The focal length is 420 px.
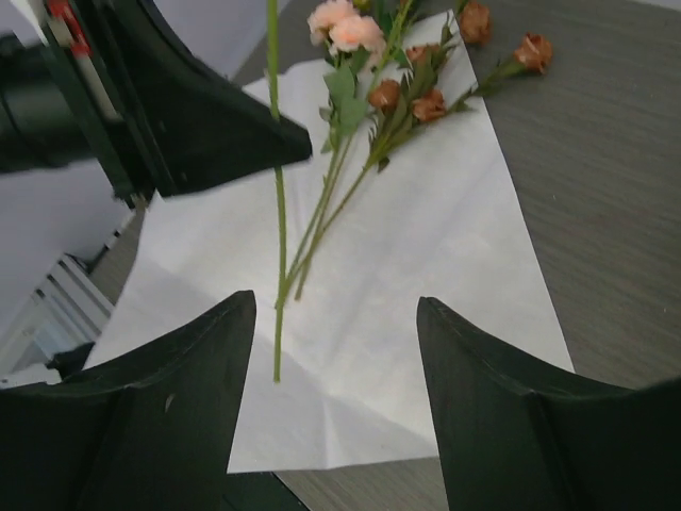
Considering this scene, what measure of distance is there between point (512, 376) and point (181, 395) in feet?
0.211

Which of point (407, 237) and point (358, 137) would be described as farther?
point (358, 137)

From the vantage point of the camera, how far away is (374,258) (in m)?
0.507

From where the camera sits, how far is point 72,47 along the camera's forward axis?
171 mm

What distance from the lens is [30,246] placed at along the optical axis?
63.9 centimetres

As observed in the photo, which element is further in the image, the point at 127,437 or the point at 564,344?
the point at 564,344

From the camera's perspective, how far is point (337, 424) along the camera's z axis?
46.2 cm

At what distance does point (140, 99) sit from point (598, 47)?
1.727 feet

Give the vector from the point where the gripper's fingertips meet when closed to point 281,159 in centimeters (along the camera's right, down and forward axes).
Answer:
(-3.3, -7.4, 9.3)

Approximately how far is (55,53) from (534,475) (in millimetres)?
217

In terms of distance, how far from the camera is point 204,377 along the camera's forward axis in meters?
0.097

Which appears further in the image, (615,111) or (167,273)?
(167,273)

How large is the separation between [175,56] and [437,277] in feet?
1.162

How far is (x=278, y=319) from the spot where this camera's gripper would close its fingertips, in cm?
38.6

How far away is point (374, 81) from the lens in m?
0.563

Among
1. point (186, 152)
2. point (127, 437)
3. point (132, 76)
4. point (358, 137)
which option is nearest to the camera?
point (127, 437)

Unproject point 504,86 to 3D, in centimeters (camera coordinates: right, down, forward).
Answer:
(20.3, -20.9, 51.5)

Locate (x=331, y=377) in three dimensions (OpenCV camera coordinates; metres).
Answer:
(-0.012, 0.141, 0.481)

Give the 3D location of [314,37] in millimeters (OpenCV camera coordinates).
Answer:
(-40, -317, 604)

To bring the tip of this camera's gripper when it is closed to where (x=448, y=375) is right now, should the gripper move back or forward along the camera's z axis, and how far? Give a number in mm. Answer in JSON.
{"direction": "back", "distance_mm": 42}

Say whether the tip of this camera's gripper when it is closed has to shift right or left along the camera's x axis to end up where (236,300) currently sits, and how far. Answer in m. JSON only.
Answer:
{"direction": "left", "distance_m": 0.031}

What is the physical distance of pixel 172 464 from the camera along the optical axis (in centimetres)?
8.0

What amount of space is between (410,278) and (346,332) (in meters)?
0.098

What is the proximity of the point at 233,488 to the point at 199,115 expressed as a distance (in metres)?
0.439

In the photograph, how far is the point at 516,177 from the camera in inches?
18.82

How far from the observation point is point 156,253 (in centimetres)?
62.2

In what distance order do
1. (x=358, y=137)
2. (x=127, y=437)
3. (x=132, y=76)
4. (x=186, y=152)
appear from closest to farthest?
(x=127, y=437) → (x=132, y=76) → (x=186, y=152) → (x=358, y=137)
